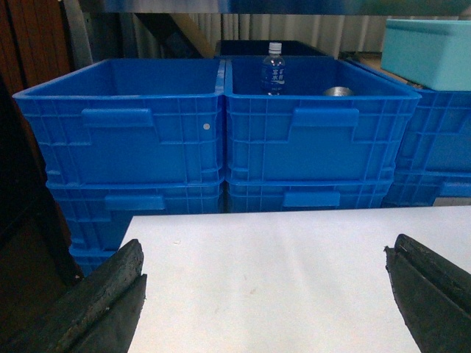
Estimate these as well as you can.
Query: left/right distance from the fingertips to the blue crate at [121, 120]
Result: The off-center distance of the blue crate at [121, 120] from the gripper centerline is 0.185 meters to the left.
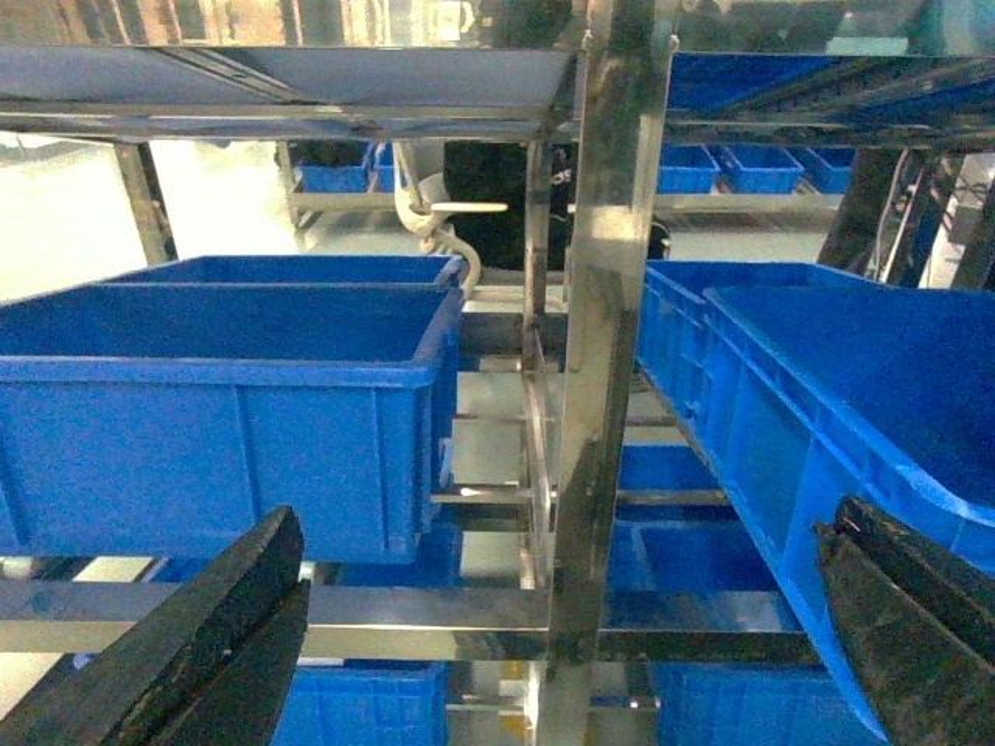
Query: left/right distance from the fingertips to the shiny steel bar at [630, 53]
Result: The off-center distance of the shiny steel bar at [630, 53] from the gripper centerline is 0.044 meters to the right.
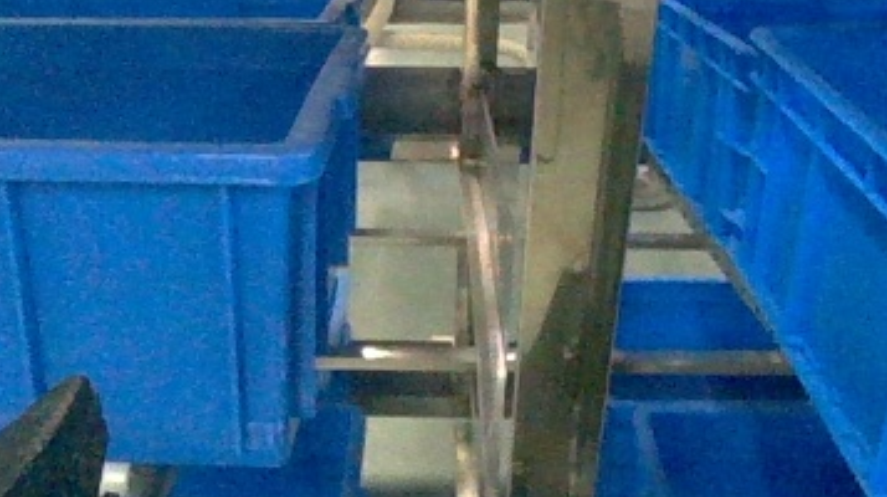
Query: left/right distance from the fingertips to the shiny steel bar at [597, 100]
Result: The off-center distance of the shiny steel bar at [597, 100] from the gripper centerline is 0.047 meters to the right.
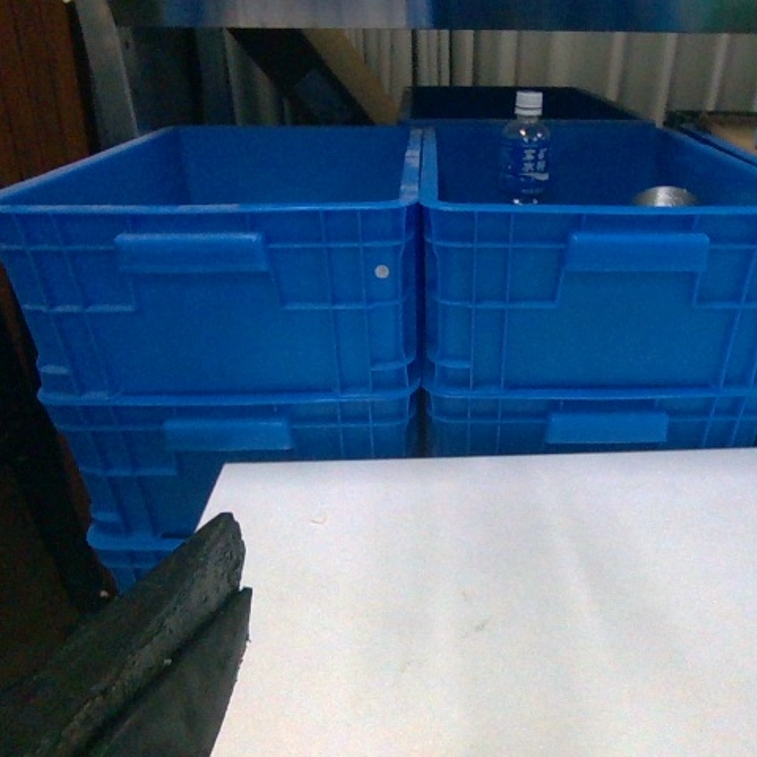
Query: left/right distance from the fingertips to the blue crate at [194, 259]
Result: The off-center distance of the blue crate at [194, 259] from the gripper centerline is 0.187 meters to the left.
